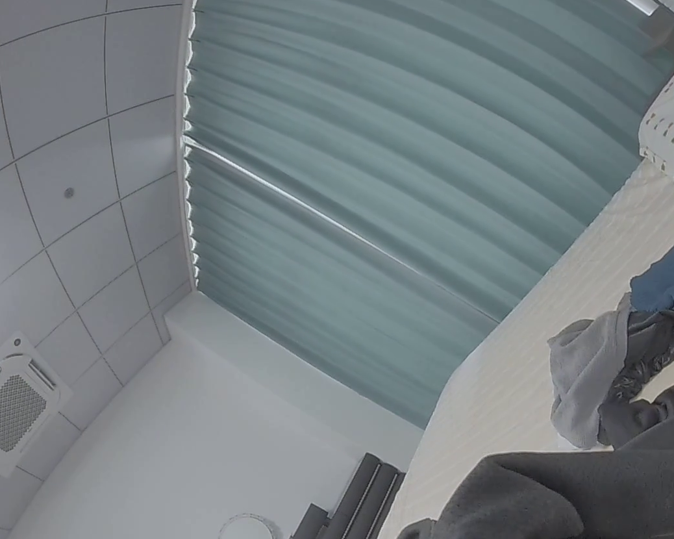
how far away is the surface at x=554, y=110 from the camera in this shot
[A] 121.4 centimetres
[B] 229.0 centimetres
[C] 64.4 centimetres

A

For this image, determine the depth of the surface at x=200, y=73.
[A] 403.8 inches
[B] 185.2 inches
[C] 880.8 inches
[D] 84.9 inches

D

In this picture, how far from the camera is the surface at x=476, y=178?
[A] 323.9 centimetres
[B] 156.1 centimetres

B

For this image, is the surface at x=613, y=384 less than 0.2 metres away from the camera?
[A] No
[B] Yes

A

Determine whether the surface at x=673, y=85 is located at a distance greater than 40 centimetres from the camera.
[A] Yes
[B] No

A

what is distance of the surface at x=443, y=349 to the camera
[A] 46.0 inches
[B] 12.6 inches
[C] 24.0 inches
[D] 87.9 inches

D

